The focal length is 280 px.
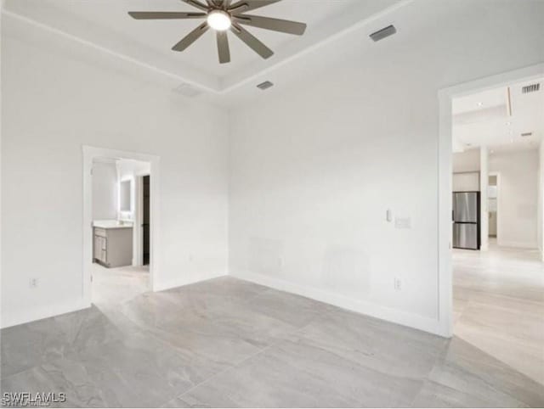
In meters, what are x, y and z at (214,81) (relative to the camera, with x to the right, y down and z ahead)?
(-0.96, -2.05, 4.72)

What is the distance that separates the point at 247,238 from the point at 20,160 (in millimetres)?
3406

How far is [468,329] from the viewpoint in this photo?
318 centimetres

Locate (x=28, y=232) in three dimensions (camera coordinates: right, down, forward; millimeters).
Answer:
(-2940, 344, 3424)

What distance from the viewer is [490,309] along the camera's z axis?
12.4 ft

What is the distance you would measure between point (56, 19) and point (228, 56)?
200 cm

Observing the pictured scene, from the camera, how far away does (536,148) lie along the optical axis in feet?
29.9

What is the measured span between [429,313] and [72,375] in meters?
3.48

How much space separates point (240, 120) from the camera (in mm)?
5484

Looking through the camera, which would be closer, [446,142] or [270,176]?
[446,142]

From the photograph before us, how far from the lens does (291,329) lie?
3205mm

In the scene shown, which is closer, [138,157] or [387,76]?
[387,76]

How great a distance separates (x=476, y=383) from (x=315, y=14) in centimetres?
389

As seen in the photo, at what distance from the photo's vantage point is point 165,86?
15.0 feet

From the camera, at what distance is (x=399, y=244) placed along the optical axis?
11.2ft

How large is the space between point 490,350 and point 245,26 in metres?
4.36

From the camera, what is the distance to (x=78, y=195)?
3.81 m

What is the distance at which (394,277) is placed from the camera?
11.3 feet

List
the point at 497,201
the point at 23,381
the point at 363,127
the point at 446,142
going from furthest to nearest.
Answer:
the point at 497,201, the point at 363,127, the point at 446,142, the point at 23,381

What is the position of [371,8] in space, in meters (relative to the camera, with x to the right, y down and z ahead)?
(1.03, -2.03, 2.95)

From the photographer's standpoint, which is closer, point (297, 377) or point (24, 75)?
point (297, 377)

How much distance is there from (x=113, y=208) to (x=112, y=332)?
590 cm

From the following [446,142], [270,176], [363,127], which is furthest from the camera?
[270,176]
